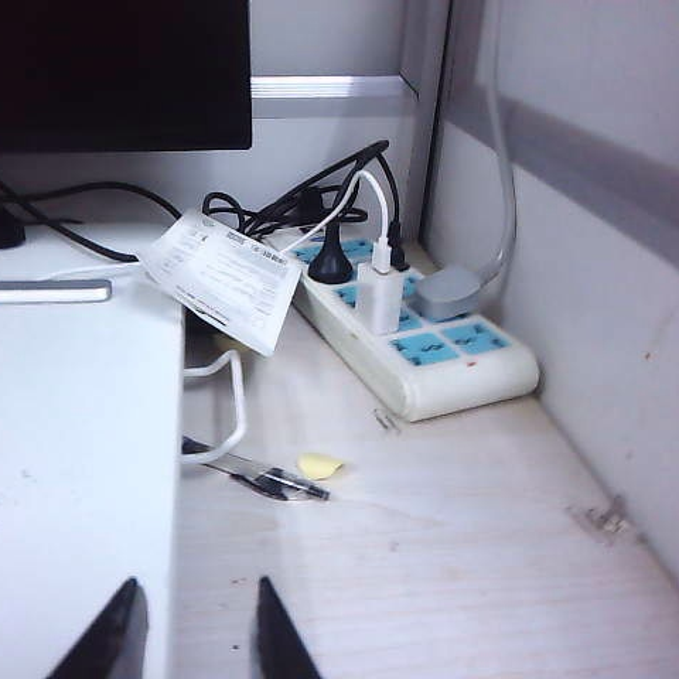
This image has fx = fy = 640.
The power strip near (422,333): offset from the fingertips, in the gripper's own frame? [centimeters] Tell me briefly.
Move 11.3 centimeters right, 14.5 centimeters down and 31.5 centimeters forward.
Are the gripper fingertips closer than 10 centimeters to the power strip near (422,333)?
no
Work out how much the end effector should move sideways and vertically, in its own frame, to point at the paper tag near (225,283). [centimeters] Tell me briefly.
It's 2.2 centimeters left and 12.1 centimeters down.
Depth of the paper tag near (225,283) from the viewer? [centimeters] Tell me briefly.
It's roughly 44.8 centimeters from the lens.
